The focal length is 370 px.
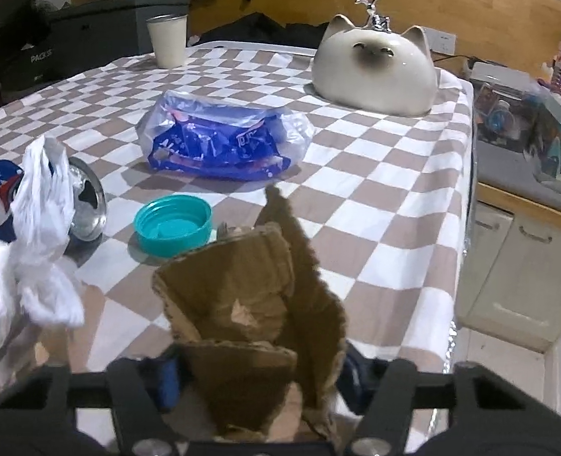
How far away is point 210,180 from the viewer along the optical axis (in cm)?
29.7

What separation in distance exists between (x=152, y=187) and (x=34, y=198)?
0.154m

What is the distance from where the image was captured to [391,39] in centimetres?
42.4

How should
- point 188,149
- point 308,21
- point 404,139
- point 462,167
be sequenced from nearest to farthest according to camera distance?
point 188,149, point 462,167, point 404,139, point 308,21

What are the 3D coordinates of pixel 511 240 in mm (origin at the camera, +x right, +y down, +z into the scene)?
(627, 24, 875)

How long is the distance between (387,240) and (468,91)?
566mm

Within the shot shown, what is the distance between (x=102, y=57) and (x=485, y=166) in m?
1.595

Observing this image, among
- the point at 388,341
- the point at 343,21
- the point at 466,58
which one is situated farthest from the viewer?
the point at 466,58

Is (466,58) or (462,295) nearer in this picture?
(462,295)

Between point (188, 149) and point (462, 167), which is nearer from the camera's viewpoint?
point (188, 149)

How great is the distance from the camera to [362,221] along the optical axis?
0.257m

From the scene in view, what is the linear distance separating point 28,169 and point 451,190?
282 mm

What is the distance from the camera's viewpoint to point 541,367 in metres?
0.955

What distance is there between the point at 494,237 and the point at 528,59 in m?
0.755

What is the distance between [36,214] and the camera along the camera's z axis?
0.446 ft

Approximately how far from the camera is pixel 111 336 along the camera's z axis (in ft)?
0.558

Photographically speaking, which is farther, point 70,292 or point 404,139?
point 404,139

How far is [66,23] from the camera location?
1.446 meters

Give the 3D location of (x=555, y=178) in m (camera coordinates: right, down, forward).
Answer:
(0.720, -0.140, 0.778)

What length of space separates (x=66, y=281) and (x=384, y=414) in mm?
121

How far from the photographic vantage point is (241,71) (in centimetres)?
59.9

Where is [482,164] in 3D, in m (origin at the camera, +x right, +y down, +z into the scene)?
(0.529, -0.171, 0.873)

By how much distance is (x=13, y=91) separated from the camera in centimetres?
161.0
